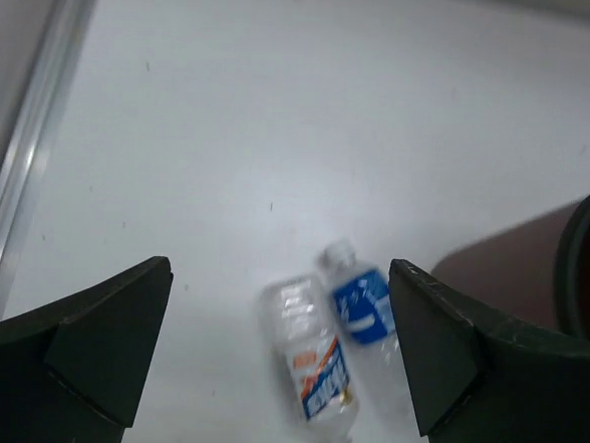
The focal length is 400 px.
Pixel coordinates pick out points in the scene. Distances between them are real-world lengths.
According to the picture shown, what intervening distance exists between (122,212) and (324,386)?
308mm

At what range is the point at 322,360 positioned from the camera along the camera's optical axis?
0.40 metres

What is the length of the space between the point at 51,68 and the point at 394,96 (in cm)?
47.1

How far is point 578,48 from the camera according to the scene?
25.34 inches

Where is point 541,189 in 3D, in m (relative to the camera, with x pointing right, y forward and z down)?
(0.354, 0.564, -0.046)

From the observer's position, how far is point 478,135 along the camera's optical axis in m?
0.57

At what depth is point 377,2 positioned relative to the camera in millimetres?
610

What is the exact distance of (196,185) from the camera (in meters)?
0.50

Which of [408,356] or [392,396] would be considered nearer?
[408,356]

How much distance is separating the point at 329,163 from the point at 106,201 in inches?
11.26

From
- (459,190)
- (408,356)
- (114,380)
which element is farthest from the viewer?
(459,190)

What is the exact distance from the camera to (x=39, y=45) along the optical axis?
52.1cm

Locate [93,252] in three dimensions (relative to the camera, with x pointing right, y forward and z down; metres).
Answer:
(-0.237, 0.460, 0.037)

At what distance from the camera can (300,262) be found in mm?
490

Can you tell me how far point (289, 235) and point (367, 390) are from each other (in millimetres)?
207

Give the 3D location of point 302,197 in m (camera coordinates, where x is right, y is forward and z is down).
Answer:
(0.010, 0.512, -0.031)

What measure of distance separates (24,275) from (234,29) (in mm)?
421

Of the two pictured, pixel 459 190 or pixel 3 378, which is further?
pixel 459 190

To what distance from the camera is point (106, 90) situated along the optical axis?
0.51 meters

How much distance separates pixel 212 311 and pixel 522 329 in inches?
16.33

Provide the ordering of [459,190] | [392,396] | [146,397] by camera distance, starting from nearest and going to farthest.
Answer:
[146,397]
[392,396]
[459,190]

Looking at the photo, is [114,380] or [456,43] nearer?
[114,380]

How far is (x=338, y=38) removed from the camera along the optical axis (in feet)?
1.91
